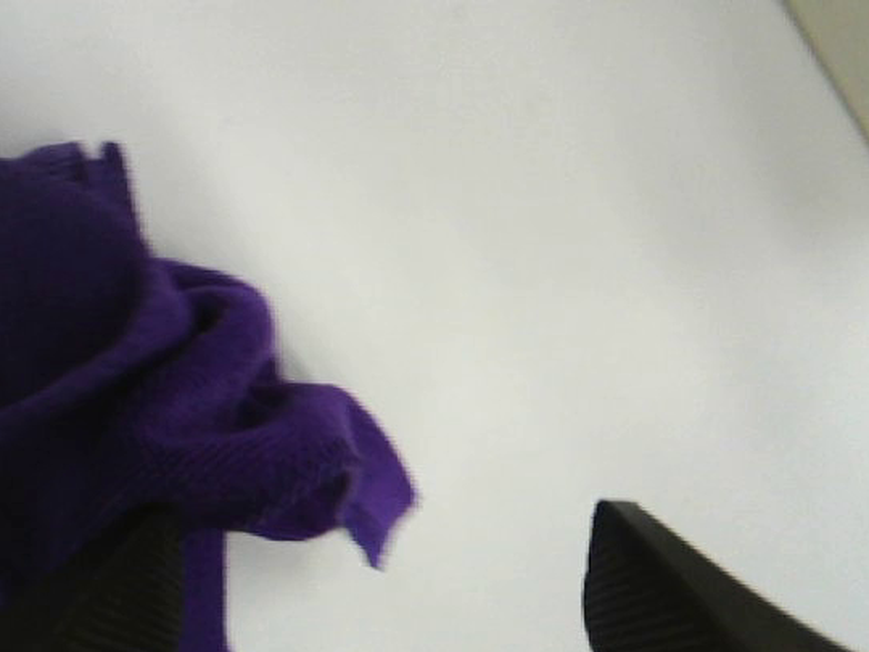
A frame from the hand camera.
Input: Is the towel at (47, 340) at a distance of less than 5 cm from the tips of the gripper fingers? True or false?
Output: False.
